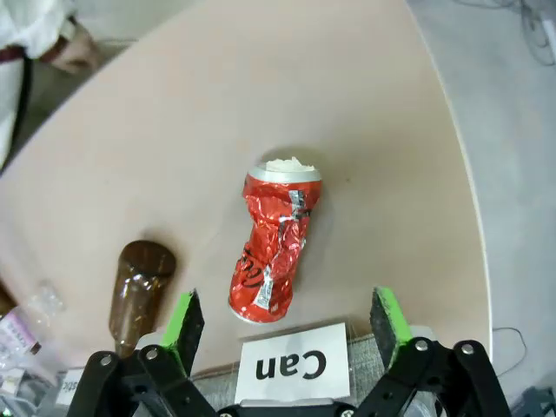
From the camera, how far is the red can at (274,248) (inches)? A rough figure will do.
About 9 inches.

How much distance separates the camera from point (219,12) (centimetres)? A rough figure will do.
About 21 centimetres.

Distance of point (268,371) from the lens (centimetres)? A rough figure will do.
About 28 centimetres.

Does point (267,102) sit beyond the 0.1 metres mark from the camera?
Yes.

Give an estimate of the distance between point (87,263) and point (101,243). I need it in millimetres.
About 44 millimetres.

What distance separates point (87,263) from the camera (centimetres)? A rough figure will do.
About 33 centimetres.

